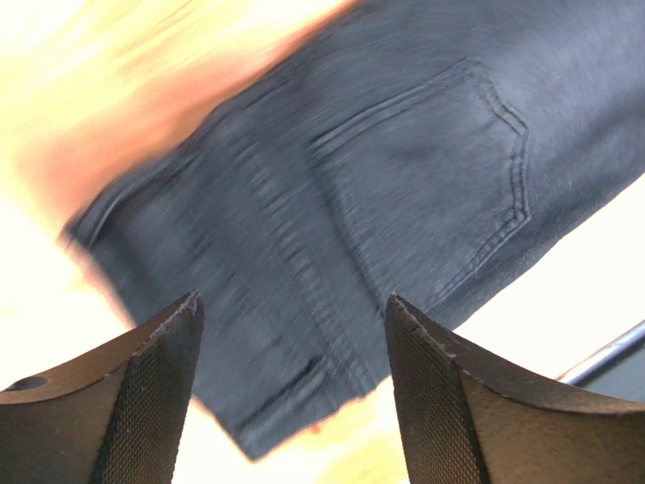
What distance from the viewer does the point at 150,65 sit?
0.659 feet

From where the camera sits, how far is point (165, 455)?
105 millimetres

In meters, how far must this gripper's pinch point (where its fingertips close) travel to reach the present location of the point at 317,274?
0.113

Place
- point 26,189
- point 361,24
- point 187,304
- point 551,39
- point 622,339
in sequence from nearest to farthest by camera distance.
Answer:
point 187,304
point 26,189
point 361,24
point 551,39
point 622,339

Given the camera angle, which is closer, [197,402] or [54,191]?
[54,191]

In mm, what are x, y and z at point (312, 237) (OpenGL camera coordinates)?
(-6, 3, -254)

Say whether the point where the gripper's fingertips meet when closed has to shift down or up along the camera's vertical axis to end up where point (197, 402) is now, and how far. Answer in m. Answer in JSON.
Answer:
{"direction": "down", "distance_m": 0.075}

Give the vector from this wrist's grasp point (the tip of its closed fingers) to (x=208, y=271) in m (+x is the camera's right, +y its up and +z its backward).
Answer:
(-0.052, 0.004, -0.087)

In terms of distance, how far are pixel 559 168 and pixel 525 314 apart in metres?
0.109

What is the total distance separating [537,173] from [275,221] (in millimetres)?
185

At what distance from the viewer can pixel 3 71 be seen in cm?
18.0

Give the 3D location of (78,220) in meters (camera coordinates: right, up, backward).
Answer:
(-0.120, 0.011, -0.206)

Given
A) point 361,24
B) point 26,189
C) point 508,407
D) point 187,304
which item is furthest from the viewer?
point 361,24

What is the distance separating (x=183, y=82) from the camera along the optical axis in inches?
8.20

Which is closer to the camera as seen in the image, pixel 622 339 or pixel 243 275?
pixel 243 275

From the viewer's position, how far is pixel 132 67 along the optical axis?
19.8cm

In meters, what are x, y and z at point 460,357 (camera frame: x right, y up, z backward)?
(0.028, -0.024, -0.092)

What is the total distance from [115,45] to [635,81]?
0.332m

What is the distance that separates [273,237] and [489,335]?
18.4cm

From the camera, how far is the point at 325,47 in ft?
0.752

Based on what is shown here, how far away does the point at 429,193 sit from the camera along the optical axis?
0.276 meters

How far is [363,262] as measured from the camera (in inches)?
10.67

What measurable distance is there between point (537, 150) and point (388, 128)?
11.4 cm

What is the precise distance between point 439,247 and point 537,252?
84 mm

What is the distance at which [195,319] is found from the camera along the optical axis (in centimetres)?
13.4

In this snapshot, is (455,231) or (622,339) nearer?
(455,231)

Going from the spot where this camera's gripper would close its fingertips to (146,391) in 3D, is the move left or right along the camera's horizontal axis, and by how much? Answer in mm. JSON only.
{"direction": "left", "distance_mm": 27}
